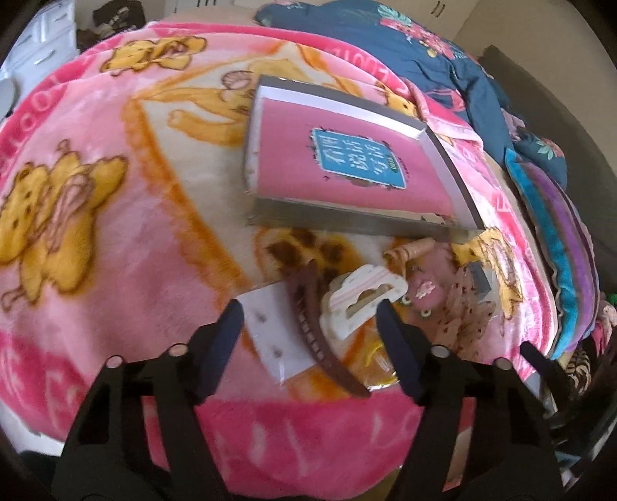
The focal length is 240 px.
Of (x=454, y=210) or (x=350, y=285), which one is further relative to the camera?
(x=454, y=210)

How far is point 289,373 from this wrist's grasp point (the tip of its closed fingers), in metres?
0.05

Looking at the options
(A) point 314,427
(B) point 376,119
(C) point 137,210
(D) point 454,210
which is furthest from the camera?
(B) point 376,119

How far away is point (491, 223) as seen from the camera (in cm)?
34.3

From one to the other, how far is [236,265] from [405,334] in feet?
0.42

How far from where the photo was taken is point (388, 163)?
11.68 inches

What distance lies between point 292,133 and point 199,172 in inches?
5.01

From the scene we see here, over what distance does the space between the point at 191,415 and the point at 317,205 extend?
15.8 cm

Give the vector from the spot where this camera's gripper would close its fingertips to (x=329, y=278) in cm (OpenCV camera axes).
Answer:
(1.7, -0.8, 6.0)

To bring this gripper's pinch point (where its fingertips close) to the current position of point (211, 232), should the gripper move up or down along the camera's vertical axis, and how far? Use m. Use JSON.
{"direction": "up", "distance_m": 0.045}

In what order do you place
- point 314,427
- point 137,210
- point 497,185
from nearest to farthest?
point 314,427, point 137,210, point 497,185

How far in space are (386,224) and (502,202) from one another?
1.250 feet

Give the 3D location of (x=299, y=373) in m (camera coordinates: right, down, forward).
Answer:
(-0.006, 0.089, 0.148)

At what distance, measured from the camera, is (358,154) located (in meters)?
0.28

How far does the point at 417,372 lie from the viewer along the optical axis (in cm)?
6.6

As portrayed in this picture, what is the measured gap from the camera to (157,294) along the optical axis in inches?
5.44

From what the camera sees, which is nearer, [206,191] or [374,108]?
[206,191]

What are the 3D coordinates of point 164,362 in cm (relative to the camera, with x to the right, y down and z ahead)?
(-4.9, 4.0, 6.3)

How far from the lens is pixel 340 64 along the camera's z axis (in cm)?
40.3

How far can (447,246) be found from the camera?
0.887 feet

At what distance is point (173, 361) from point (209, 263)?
0.11 meters

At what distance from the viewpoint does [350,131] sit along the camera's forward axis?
309 millimetres

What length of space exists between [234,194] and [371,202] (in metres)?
0.14

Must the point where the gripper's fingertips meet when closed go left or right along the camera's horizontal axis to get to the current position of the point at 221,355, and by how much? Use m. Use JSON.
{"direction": "left", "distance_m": 0.034}

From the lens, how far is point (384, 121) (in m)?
0.35

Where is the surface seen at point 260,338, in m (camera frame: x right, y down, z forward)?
(-0.031, 0.059, 0.141)

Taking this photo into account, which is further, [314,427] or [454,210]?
[454,210]
